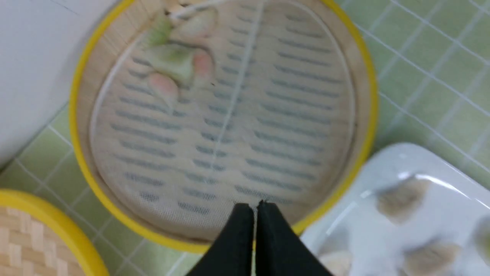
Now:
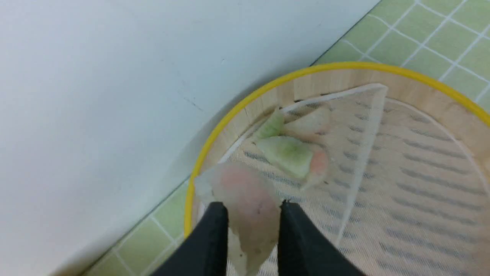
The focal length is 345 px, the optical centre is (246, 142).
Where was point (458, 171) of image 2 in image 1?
[322, 65]
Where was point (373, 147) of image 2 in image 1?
[254, 48]
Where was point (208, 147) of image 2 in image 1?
[90, 53]
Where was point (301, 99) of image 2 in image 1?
[188, 3]
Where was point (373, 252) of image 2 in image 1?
[249, 140]
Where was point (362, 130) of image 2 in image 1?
[244, 32]
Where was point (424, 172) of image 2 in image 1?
[295, 68]
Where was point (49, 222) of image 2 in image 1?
out of view
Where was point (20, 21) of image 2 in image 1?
out of view
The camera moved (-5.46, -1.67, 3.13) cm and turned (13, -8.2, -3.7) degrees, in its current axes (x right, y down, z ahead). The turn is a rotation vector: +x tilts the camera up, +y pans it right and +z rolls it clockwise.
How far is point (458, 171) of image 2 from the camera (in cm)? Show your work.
Match in image 1: (322, 65)
Lens distortion: small
Without the rotation = (322, 65) rotated by (-13, 8.2, 3.7) degrees = (376, 150)
Shift in x = 376 - 458 = -82 px
Pixels from centre = 376 - 246 = 130 px
Depth = (focal length × move right - pixels from centre × move ahead) / shift = (345 × (-5.46) - 130 × 3.13) / (-82) = (-1883.7 - 406.9) / (-82) = -2290.6 / (-82) = 27.9 cm
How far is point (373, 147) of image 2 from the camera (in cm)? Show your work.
Match in image 1: (254, 48)
Lens distortion: small
Without the rotation = (254, 48) rotated by (-13, 8.2, 3.7) degrees = (306, 130)
Shift in x = 306 - 373 = -67 px
Pixels from centre = 306 - 246 = 60 px
Depth = (focal length × move right - pixels from centre × move ahead) / shift = (345 × (-5.46) - 60 × 3.13) / (-67) = (-1883.7 - 187.8) / (-67) = -2071.5 / (-67) = 30.9 cm
